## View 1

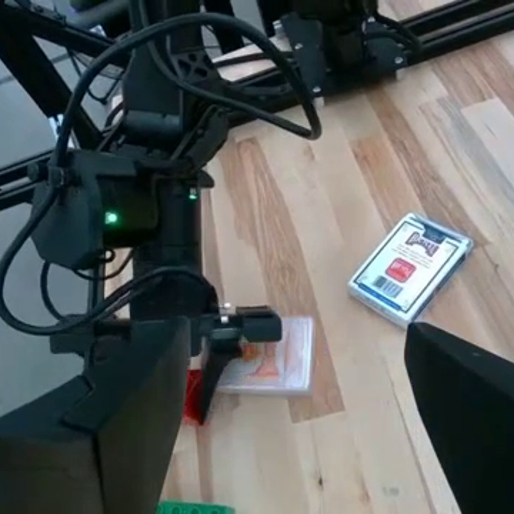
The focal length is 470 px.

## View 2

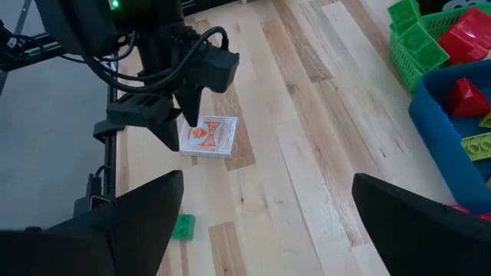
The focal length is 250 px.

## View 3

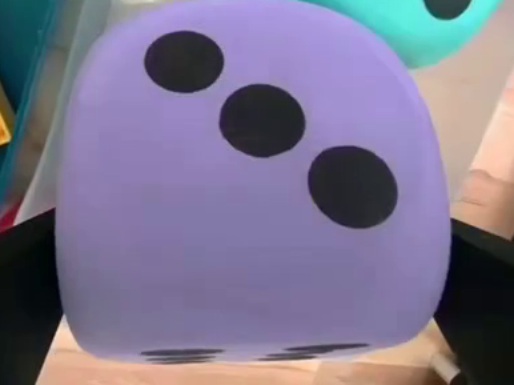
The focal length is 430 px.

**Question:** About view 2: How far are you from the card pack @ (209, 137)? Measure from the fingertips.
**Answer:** 29.8 centimeters

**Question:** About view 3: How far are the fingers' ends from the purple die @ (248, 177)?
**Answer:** 3.7 centimeters

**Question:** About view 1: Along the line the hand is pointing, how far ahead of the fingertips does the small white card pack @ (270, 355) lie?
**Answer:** 26.2 centimeters

